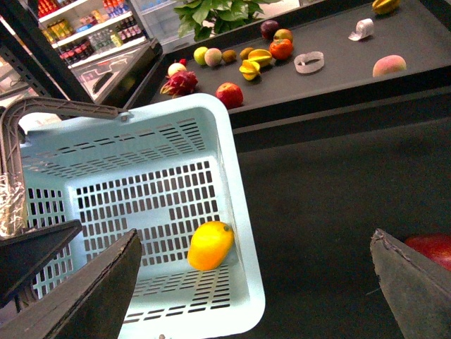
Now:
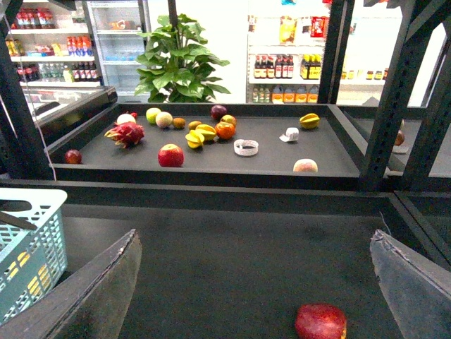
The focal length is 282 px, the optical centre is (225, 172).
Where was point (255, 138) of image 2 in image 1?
[318, 48]
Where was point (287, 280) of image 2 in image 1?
[384, 209]
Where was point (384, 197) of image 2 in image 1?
out of view
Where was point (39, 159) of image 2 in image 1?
hidden
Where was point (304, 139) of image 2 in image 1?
[383, 29]
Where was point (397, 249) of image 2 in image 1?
on the gripper
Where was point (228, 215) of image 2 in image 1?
[303, 147]
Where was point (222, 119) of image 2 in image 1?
[275, 37]
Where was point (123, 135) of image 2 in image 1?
[177, 87]
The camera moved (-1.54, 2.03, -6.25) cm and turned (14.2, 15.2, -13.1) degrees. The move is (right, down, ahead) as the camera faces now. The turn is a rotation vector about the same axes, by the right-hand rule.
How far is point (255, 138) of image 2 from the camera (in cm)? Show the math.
Same point in image 1: (318, 48)
Lens distortion: small
With the camera's turn undone = (318, 48) rotated by (-14.2, -15.2, 13.1) degrees = (252, 142)
Parallax in y = 142 − 138 = 4 px, too small to triangulate
Depth by eye ≈ 125.7 cm
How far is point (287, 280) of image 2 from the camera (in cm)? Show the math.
Same point in image 1: (384, 209)
Lens distortion: small
With the camera's turn undone = (384, 209) rotated by (-14.2, -15.2, 13.1) degrees = (285, 303)
Parallax in y = 303 − 280 = 23 px
Pixels from centre = 303 − 172 = 131 px
Depth = (focal length × move down − pixels from centre × move ahead) / parallax = (282 × 2.03 − 131 × (-6.25)) / 23 = (572.46 − (-818.75)) / 23 = 1391.21 / 23 = 60.5 cm
